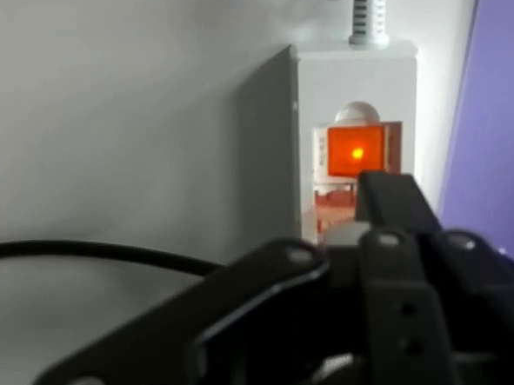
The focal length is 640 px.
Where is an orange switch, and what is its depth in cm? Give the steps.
Position in the image: (354, 146)
Edges: (328, 151), (383, 151)
Span in pixels = 383 - 328 = 55 px
Actual span: about 2.1 cm
Depth = focal length * actual span / span in pixels = 640 * 2.1 / 55 = 24.4 cm
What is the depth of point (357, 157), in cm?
23.8
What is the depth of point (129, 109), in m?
0.28
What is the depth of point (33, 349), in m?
0.32
